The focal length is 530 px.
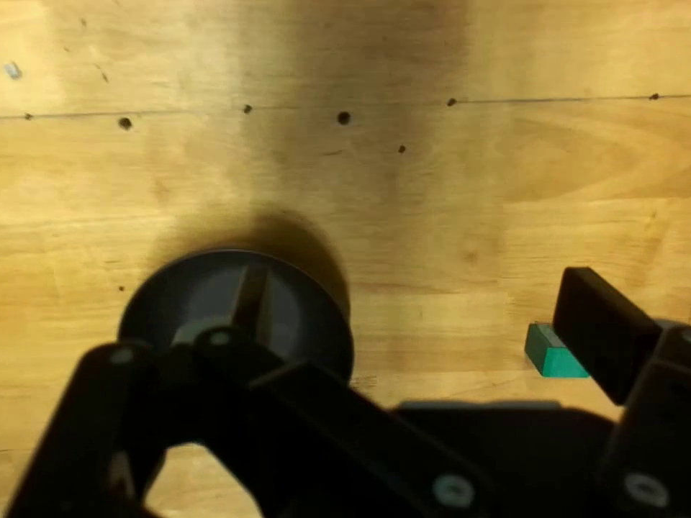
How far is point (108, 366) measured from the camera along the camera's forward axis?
0.10 metres

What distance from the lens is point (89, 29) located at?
37.2 centimetres

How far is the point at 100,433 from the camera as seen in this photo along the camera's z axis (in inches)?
3.24

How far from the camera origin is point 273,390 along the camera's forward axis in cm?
8.9

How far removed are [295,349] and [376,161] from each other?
17.5 cm

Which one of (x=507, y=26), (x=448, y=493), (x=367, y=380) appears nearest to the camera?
(x=448, y=493)

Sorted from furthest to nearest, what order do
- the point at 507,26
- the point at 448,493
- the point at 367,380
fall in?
1. the point at 367,380
2. the point at 507,26
3. the point at 448,493

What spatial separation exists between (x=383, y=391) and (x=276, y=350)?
0.10 m

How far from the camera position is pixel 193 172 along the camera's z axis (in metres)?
0.41

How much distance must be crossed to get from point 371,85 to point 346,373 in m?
0.22

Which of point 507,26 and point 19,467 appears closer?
point 507,26

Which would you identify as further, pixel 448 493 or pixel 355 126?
pixel 355 126

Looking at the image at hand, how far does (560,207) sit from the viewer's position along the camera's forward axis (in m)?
0.42

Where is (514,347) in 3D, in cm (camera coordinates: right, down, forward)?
(14.5, 7.6, 46.3)

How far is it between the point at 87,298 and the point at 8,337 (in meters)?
0.08

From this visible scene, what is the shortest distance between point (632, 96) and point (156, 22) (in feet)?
1.15

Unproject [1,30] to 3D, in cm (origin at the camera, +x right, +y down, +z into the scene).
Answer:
(-24.7, -16.4, 36.9)

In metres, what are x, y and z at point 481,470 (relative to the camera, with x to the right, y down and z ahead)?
(0.018, 0.029, 0.072)

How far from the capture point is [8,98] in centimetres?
38.4

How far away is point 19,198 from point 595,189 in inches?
17.86

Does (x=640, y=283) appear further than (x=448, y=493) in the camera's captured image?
Yes

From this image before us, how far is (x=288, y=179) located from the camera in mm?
411

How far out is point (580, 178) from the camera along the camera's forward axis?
0.42 m
